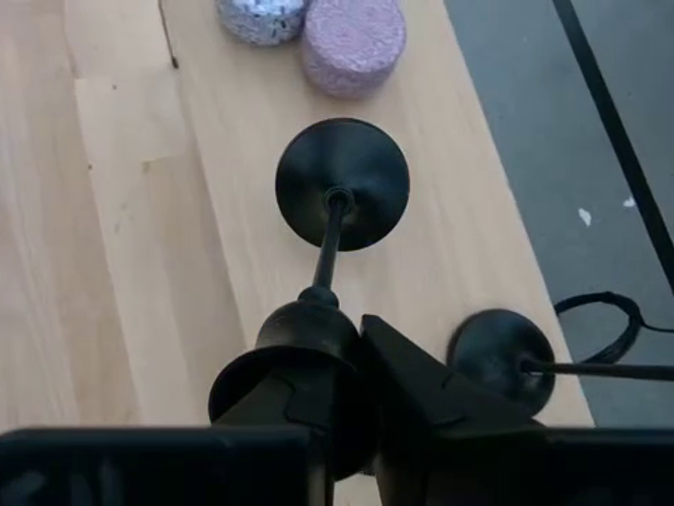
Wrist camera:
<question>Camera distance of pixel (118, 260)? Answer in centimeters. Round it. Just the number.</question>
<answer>40</answer>
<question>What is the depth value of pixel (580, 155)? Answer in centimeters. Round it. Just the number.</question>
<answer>157</answer>
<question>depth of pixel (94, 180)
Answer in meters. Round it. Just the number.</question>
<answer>0.40</answer>
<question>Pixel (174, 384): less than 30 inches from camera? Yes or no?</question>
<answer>yes</answer>
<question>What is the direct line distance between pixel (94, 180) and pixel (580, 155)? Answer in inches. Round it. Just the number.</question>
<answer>62</answer>
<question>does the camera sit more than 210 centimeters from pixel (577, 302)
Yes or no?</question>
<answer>no</answer>
